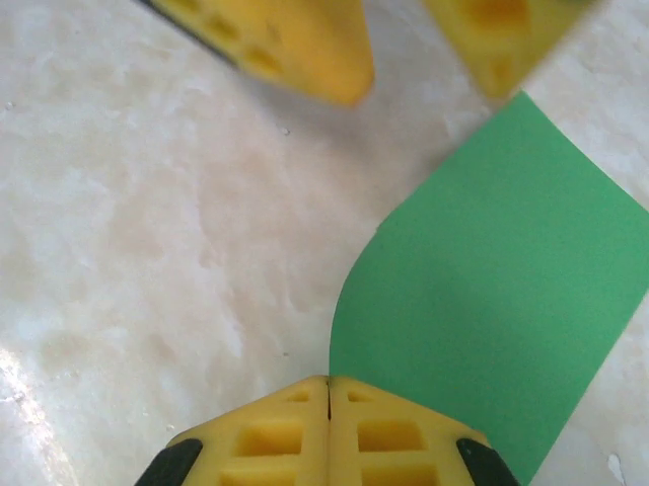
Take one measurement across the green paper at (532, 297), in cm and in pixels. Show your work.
Actual span ≈ 10.2 cm
Edge pixels: (393, 212), (611, 346)
Span in the image = √((611 - 393)² + (346 - 212)²) = 256 px
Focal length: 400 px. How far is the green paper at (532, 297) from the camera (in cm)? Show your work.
Distance = focal length × actual span / span in the image = 400 × 10.2 / 256 = 15.9 cm
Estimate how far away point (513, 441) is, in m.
0.136
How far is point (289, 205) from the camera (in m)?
0.159
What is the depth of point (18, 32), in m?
0.169
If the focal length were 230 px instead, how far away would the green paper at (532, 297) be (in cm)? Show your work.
Distance = focal length × actual span / span in the image = 230 × 10.2 / 256 = 9.2 cm
